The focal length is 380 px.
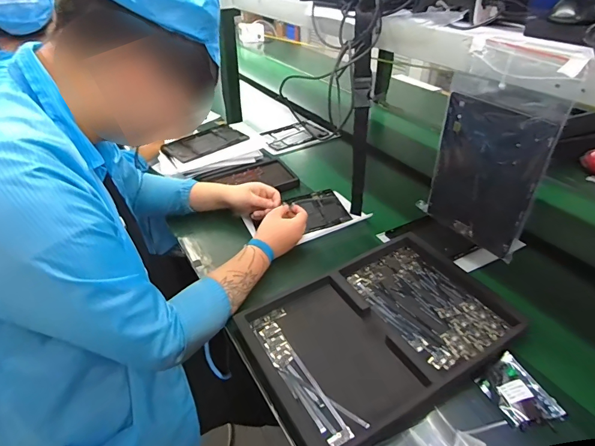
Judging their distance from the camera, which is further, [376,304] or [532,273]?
[532,273]

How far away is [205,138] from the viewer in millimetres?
1223

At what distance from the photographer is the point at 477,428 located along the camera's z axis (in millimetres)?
562

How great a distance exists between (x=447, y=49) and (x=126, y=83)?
0.51 m

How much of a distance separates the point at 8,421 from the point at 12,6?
0.97m

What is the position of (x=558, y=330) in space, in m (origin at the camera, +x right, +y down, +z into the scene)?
(0.452, 0.186, 0.665)

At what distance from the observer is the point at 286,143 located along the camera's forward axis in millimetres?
1324

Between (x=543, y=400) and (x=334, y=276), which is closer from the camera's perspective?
(x=543, y=400)

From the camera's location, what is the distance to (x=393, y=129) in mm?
1510

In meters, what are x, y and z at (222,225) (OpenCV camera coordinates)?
(-0.190, 0.005, 0.969)

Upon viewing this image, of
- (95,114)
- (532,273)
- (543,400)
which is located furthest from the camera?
(532,273)

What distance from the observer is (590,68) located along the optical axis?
42.5cm

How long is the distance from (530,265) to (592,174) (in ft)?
1.67

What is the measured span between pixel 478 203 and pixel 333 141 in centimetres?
74.6

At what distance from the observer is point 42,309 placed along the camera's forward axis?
1.805ft

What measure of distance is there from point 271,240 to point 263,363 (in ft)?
0.86

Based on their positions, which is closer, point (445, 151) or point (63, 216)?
point (63, 216)

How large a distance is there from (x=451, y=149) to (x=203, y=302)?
489 mm

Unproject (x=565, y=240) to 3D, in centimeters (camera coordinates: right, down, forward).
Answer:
(64.2, 4.2, 91.9)

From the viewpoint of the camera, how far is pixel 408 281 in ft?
2.48

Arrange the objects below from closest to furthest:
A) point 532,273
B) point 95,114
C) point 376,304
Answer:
point 95,114
point 376,304
point 532,273

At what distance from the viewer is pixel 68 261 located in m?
0.49

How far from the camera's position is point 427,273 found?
2.522 ft
